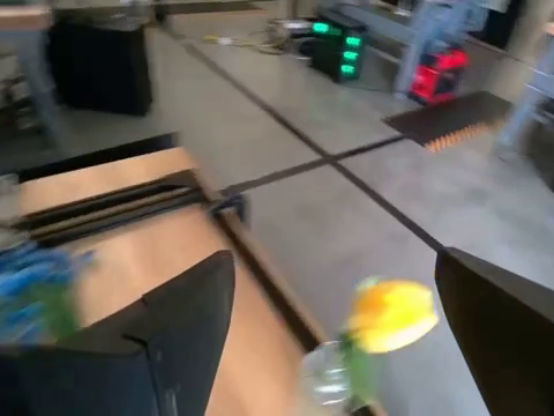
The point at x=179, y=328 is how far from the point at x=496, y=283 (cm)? About 7 centimetres, straight-line.
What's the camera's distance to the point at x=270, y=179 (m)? Roughly 2.24 metres from the viewpoint.
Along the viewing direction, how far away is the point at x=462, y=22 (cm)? 310 centimetres, roughly.
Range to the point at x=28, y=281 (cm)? It's roughly 51 centimetres from the lens.
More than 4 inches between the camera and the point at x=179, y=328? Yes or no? no
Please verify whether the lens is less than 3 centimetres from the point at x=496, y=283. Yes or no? no
